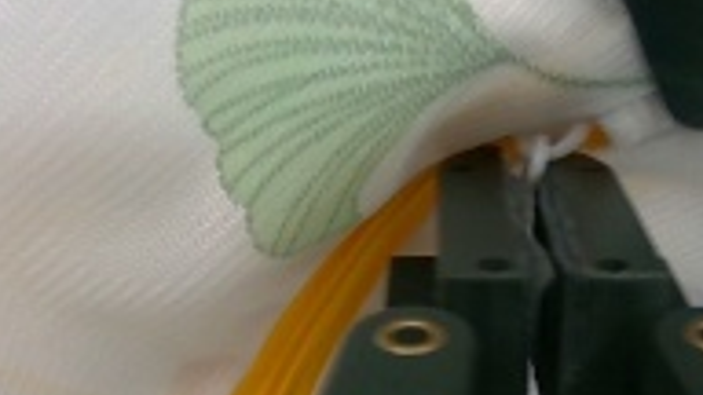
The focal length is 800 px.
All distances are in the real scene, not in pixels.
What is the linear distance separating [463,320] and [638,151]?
6.0 centimetres

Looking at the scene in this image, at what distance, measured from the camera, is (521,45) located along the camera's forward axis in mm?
104

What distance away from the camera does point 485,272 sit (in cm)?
8.0

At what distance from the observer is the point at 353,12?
0.348 feet

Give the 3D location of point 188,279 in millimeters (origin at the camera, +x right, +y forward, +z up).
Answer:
(-23, 120, -12)

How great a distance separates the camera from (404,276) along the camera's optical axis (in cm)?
9.8

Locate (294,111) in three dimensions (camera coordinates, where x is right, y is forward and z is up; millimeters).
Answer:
(-7, 110, 11)

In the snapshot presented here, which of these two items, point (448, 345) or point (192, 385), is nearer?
point (448, 345)

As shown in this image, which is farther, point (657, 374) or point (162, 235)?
point (162, 235)

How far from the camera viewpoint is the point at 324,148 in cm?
11.0

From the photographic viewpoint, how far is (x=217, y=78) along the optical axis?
4.37 inches

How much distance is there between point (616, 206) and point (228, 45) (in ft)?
0.181

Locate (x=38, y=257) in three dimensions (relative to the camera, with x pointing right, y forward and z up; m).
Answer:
(-0.047, 0.129, -0.010)

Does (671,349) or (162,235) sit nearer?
(671,349)

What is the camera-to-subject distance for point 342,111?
0.357 ft

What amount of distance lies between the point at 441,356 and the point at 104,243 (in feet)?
0.227

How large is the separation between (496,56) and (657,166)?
0.038 meters

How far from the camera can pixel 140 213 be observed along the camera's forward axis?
0.120 metres

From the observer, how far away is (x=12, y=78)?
0.129 m

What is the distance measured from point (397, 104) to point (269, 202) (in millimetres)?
23
